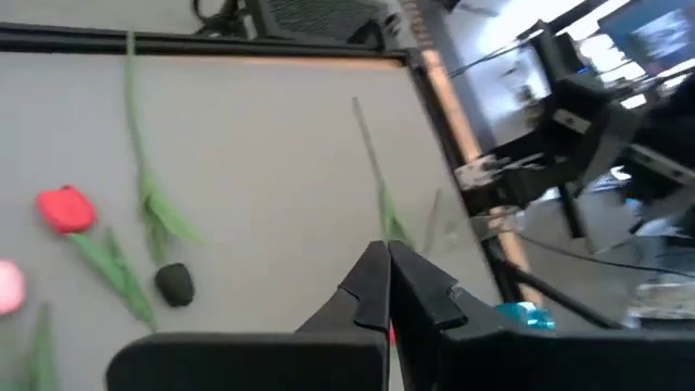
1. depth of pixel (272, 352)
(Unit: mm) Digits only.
35
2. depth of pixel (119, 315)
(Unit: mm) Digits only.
340
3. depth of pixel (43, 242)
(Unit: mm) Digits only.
320
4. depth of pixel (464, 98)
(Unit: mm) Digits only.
2741
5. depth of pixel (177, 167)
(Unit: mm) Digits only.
415
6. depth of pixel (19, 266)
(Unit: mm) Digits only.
306
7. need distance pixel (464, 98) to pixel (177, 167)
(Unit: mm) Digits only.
2677
